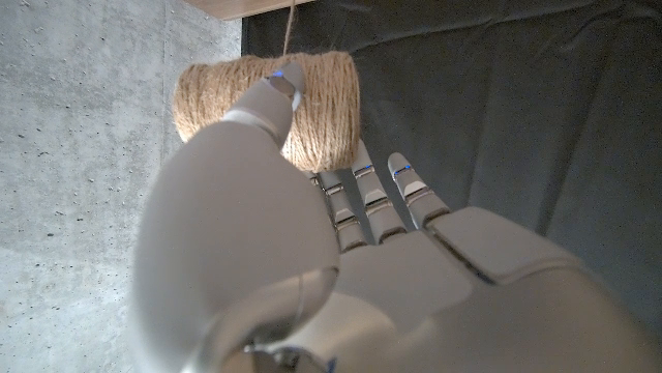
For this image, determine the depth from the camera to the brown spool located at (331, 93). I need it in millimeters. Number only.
122
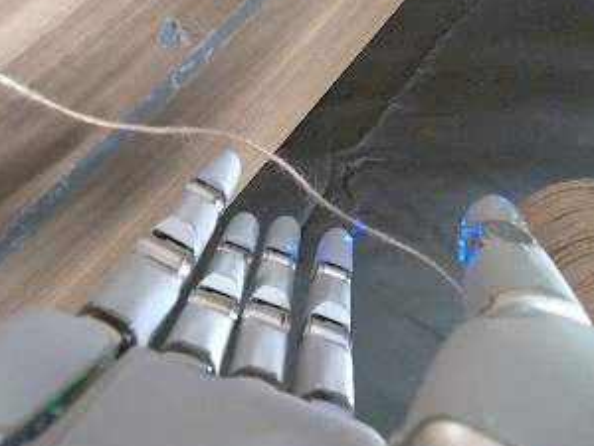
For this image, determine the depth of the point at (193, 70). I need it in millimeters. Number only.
247
